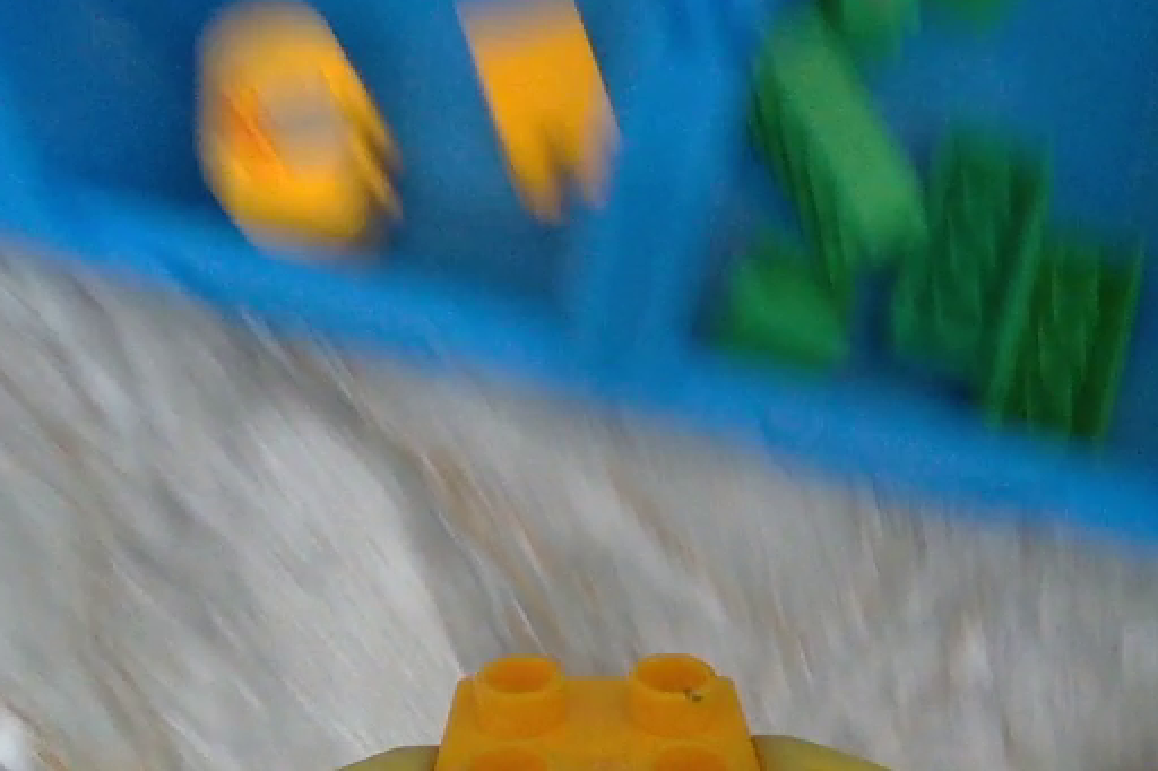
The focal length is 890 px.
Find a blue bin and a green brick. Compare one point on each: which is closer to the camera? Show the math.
Blue bin: pixel (37, 30), depth ≈ 19.0 cm
Green brick: pixel (842, 170), depth ≈ 24.1 cm
Compare the depths: 19.0 < 24.1
Closer to the camera: blue bin
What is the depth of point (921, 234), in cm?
24.9
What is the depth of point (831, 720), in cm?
25.8
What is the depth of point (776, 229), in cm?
27.0
